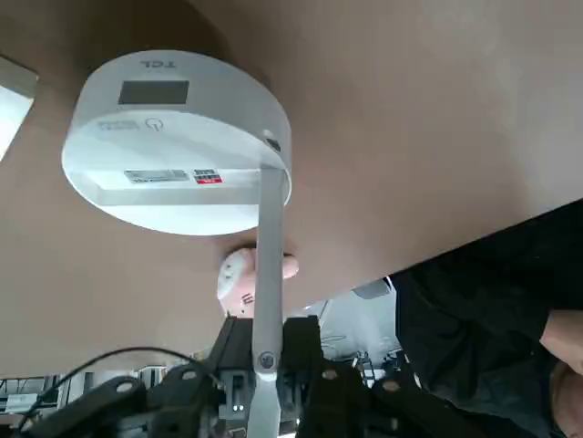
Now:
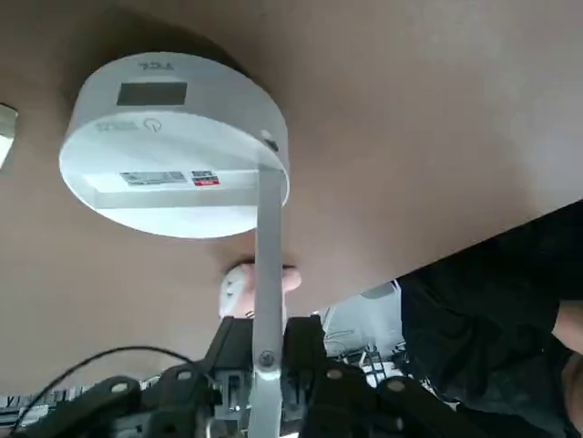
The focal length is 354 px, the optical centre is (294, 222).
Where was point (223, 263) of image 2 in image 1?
[223, 247]
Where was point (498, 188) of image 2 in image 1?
[496, 185]
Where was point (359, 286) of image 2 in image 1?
[357, 278]
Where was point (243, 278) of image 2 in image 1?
[242, 263]
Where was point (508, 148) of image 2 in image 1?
[507, 144]
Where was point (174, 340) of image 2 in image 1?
[169, 328]
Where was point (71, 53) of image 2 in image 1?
[93, 19]
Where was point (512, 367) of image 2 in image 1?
[502, 369]
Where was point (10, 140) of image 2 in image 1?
[29, 101]
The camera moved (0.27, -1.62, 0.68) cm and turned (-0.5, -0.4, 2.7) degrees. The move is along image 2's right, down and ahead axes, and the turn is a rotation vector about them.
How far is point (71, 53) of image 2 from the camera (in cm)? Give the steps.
In image 1: (93, 19)
Lens distortion: small
Without the rotation = (93, 19) rotated by (0.5, 0.4, -2.7) degrees = (86, 25)
Parallax in y = 25 - 53 = -28 px
Pixels from centre = 25 - 222 = -197 px
Depth = (focal length × move down - pixels from centre × move ahead) / parallax = (354 × (-1.62) - (-197) × 0.68) / (-28) = (-573.48 - (-133.96)) / (-28) = -439.52 / (-28) = 15.7 cm
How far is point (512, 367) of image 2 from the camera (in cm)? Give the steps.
In image 1: (502, 369)
Lens distortion: small
Without the rotation = (502, 369) rotated by (0.5, 0.4, -2.7) degrees = (511, 356)
Parallax in y = 356 - 367 = -11 px
Pixels from centre = 356 - 222 = 134 px
Depth = (focal length × move down - pixels from centre × move ahead) / parallax = (354 × (-1.62) - 134 × 0.68) / (-11) = (-573.48 - 91.12) / (-11) = -664.6 / (-11) = 60.4 cm
